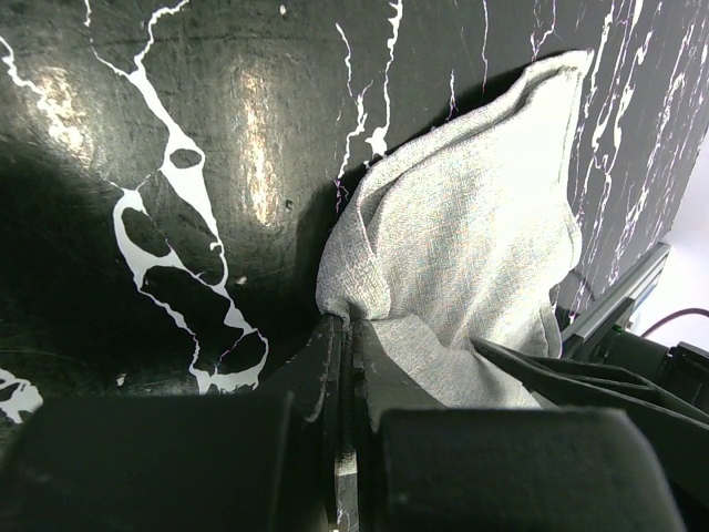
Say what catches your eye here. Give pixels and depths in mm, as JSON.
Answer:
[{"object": "cloth", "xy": [465, 244], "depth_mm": 196}]

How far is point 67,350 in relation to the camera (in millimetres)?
96

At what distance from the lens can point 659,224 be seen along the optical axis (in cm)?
56.8

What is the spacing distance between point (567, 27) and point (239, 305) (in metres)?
0.208

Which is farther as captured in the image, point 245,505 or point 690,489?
point 690,489

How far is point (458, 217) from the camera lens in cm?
18.4

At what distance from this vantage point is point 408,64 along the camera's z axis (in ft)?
0.465

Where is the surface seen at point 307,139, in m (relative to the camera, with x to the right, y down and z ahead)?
(-0.014, -0.037, 0.124)

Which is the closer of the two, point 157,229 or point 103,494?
point 103,494

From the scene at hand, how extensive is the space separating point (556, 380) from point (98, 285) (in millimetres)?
168

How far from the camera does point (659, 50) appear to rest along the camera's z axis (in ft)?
1.065

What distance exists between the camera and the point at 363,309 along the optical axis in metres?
0.144

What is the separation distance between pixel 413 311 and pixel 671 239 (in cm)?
70.3

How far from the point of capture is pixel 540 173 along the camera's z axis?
0.226m

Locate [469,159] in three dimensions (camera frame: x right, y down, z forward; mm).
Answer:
(46, -45, 174)

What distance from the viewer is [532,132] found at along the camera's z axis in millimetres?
200

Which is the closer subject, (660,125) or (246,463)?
(246,463)
